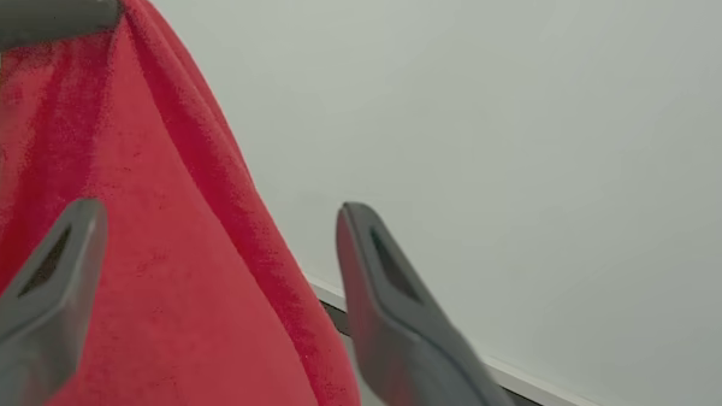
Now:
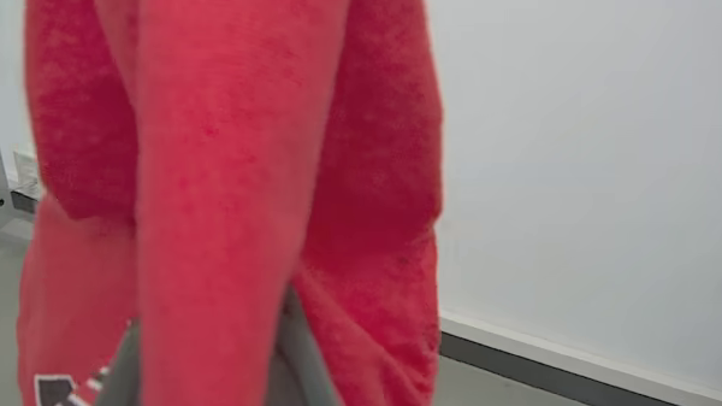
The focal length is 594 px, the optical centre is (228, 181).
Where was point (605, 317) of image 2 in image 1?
[673, 394]
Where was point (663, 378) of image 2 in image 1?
out of view
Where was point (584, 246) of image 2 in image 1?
[660, 317]
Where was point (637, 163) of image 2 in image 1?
out of view
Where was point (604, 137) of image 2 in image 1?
[698, 210]
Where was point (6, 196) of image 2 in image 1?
hidden
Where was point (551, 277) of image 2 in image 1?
[621, 345]
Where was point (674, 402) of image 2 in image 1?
out of view
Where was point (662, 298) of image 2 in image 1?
out of view
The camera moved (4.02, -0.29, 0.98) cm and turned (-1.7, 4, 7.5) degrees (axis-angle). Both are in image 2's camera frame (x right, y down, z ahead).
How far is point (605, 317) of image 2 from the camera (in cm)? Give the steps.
Match in image 1: (673, 394)
Lens distortion: too large to triangulate
Depth ≈ 65.4 cm
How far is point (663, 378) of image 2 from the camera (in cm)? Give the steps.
Match in image 1: out of view, so can't triangulate
Depth ≈ 63.8 cm
